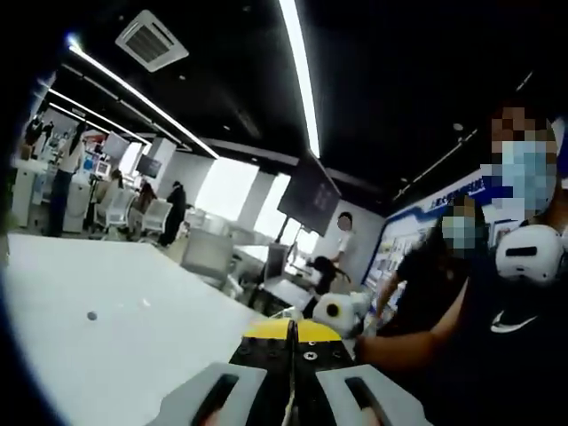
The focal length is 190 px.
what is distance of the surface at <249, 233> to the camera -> About 14.5 ft.
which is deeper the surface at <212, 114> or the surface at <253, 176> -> The surface at <253, 176>.
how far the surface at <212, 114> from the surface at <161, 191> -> About 12.4 ft.
